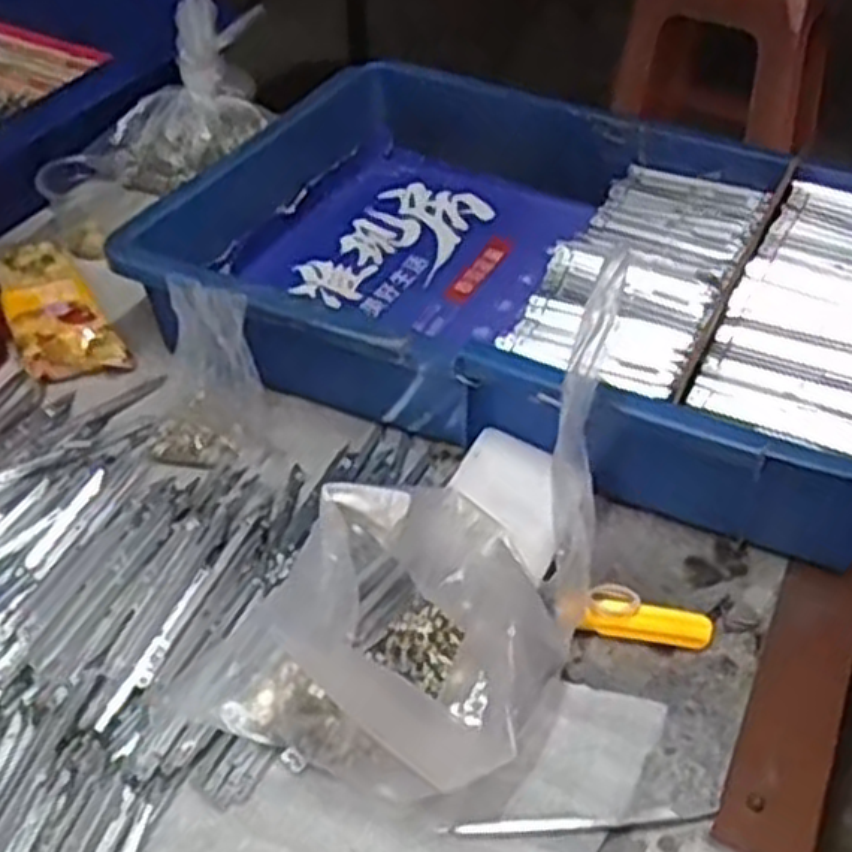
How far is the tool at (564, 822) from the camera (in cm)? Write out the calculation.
Edges: (445, 834), (715, 815)
Actual size across the line of sight ≈ 10.5 cm
Apparent size = sqrt((715 - 445)^2 + (834 - 815)^2) = 271 px
Focal length ≈ 1060 px
Distance = focal length * actual size / apparent size = 1060 * 10.5 / 271 = 41.1 cm
